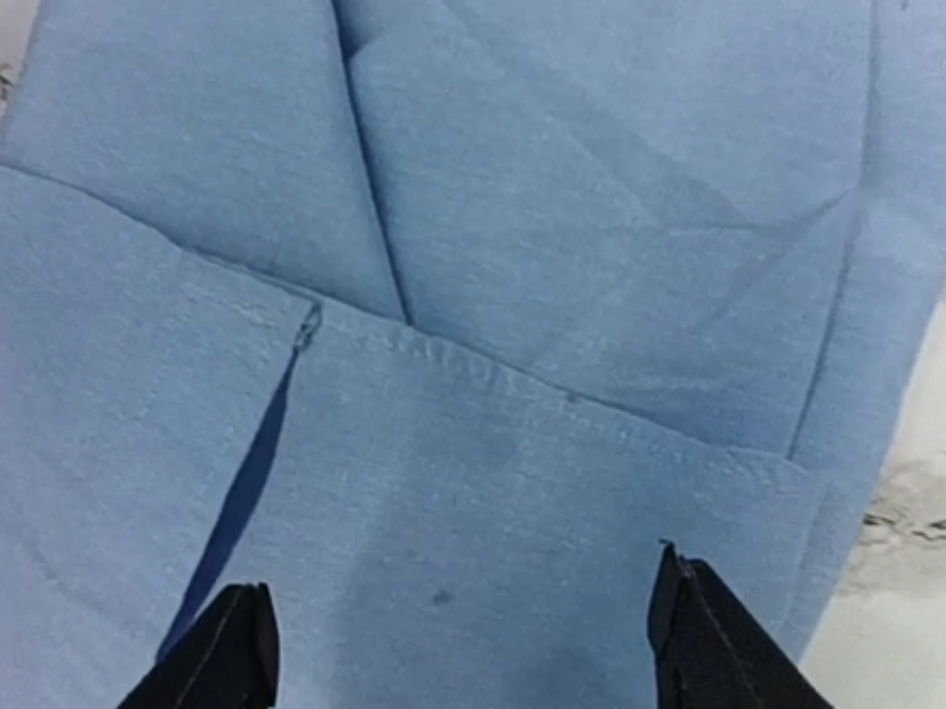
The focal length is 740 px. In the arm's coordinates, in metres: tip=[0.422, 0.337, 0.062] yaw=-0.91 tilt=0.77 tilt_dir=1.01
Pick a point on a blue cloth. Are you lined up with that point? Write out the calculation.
Blue cloth: at (501, 93)
Going straight down, the gripper lands at: (504, 577)
Offset right in the image ≈ 0.002 m
Offset up in the image ≈ 0.094 m
Image right, in the arm's axes = (cos(yaw), sin(yaw)) = (cos(-0.91), sin(-0.91)) = (0.614, -0.790)
Image up, in the arm's axes = (-sin(yaw), cos(yaw)) = (0.790, 0.614)
Move = offset right · image right + offset up · image up = 0.002 · (0.614, -0.790) + 0.094 · (0.790, 0.614) = (0.075, 0.056) m
New position = tip + move = (0.422, 0.337) + (0.075, 0.056) = (0.497, 0.393) m
Length of the move = √(0.075² + 0.056²) = 0.094 m
Lined up (within 0.02 m)? 0.094 ≥ 0.02, so no
